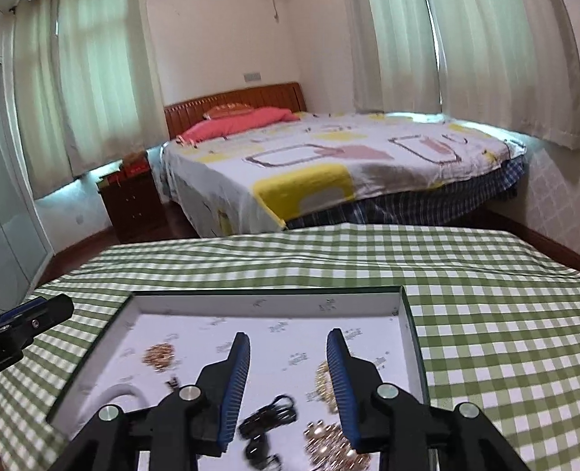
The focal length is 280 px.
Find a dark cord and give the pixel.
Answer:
[268,419]

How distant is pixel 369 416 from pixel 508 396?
0.206 m

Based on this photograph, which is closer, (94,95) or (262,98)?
(94,95)

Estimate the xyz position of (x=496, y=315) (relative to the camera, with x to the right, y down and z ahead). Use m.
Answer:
(0.230, 0.080, 0.235)

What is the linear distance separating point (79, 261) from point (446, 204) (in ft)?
8.186

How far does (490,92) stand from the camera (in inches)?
40.01

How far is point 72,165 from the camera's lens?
68.11 inches

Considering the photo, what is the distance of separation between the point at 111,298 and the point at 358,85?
7.004 feet

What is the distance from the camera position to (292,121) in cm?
213.3

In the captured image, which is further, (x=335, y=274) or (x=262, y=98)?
(x=262, y=98)

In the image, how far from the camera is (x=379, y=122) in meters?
1.381

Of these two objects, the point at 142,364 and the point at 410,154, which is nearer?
the point at 142,364

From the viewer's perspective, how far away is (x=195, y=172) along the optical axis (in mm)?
954

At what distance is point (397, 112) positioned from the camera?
166.6 cm

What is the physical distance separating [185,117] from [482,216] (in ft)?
7.922

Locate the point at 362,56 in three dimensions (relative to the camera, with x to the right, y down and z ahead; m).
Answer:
(0.529, -1.353, 1.703)

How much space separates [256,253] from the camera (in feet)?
1.466

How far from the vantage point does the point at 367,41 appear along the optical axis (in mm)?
1590

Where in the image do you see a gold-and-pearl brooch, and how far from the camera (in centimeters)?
(334, 455), 14.2 centimeters
